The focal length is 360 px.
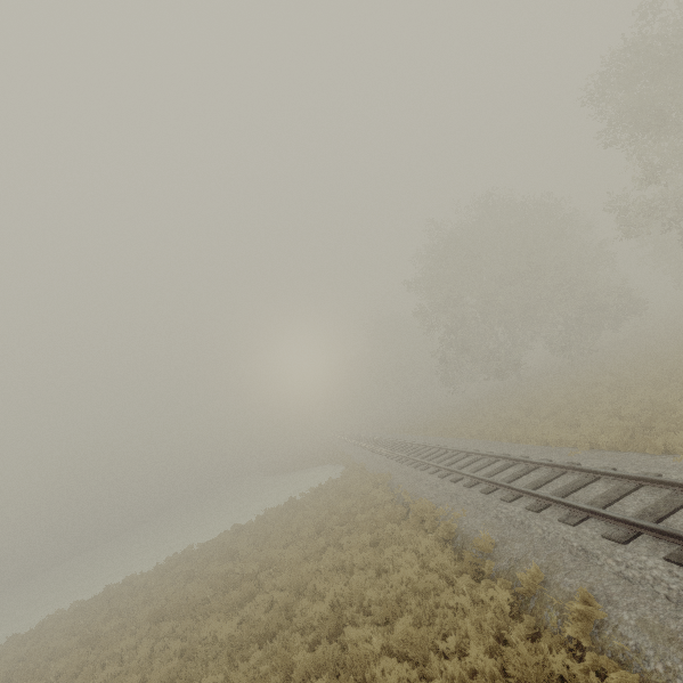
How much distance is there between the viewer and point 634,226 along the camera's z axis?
20.9 meters

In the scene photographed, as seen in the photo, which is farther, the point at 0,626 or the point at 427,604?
the point at 0,626

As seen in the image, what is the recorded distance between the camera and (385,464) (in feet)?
74.6

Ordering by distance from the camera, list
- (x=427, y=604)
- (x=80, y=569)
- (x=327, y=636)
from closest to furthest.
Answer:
(x=427, y=604) < (x=327, y=636) < (x=80, y=569)

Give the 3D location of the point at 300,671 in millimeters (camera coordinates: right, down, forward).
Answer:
(-784, 6388, 6998)

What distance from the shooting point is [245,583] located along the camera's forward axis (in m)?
12.3

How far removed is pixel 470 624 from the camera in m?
6.58

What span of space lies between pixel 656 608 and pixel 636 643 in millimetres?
642

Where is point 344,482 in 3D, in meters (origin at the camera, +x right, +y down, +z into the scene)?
(0.26, 9.13, 23.32)

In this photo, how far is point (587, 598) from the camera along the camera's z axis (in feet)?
17.9

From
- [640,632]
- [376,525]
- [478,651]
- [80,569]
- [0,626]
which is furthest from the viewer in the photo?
[80,569]

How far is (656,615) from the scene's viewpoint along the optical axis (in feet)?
16.1

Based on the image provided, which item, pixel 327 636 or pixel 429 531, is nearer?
pixel 327 636

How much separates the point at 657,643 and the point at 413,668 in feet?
12.9

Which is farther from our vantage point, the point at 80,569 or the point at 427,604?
the point at 80,569

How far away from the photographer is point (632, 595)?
5.38 metres

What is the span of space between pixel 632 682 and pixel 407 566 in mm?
4975

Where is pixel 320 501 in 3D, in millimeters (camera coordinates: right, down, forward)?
(-1136, 9119, 20669)
